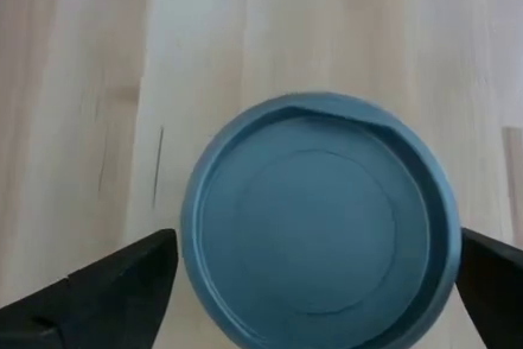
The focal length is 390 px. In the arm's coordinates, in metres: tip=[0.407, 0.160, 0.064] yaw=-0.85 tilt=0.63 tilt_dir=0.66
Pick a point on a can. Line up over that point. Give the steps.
Can: at (321, 236)
Going straight down, the gripper lands at: (322, 253)
Offset right in the image: about -0.002 m
Offset up in the image: about 0.002 m
Image right, in the arm's axes = (cos(yaw), sin(yaw)) = (cos(-0.85), sin(-0.85)) = (0.660, -0.751)
Image up, in the arm's axes = (-sin(yaw), cos(yaw)) = (0.751, 0.660)
Move = offset right * image right + offset up * image up = -0.002 * (0.660, -0.751) + 0.002 * (0.751, 0.660) = (0.000, 0.003) m
Goal = tip + move = (0.407, 0.160) + (0.000, 0.003) = (0.407, 0.163) m
Distance to move = sqrt(0.000^2 + 0.003^2) = 0.003 m
Lined up before moving (within 0.02 m)? 0.003 < 0.02, so yes
